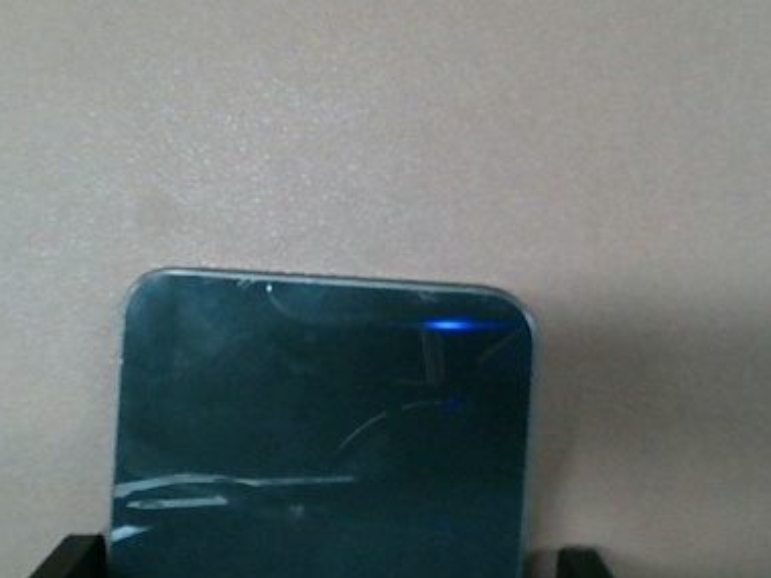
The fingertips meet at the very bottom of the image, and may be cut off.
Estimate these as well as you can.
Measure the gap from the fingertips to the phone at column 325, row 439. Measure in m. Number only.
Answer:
0.040
